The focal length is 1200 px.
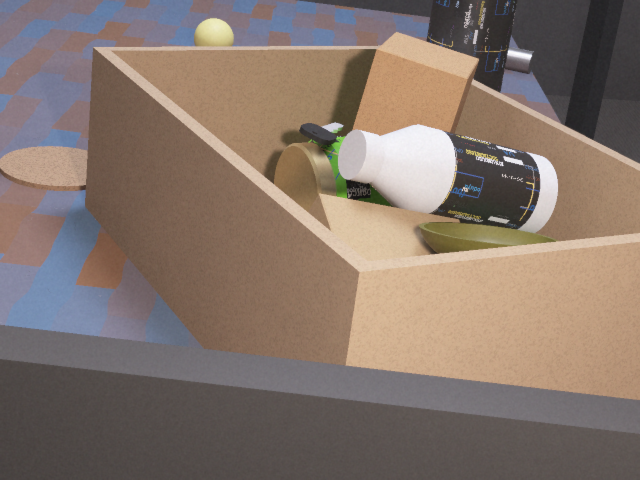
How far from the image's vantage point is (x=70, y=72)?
3.957 ft

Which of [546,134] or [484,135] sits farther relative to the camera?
[484,135]

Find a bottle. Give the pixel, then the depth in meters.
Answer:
(453, 176), 0.720 meters

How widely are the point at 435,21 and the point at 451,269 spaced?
0.572m

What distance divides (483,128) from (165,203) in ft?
0.831

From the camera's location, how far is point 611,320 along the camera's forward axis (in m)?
0.634

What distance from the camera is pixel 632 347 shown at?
65.0 centimetres

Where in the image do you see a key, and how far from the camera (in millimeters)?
(321, 133), 834 millimeters

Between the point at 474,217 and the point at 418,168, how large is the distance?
0.058m

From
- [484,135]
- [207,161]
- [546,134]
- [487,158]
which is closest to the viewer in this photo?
[207,161]

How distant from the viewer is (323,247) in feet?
1.865

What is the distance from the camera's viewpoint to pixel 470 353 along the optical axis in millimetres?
594

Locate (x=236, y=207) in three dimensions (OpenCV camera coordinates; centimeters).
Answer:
(-4.5, -1.8, 65.2)

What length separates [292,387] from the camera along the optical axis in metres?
0.342

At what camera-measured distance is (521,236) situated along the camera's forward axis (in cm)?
72.3

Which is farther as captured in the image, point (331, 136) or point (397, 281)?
point (331, 136)

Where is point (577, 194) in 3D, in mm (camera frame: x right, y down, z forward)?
(168, -30, 784)

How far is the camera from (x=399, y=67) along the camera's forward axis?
778mm

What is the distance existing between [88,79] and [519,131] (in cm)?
52.0
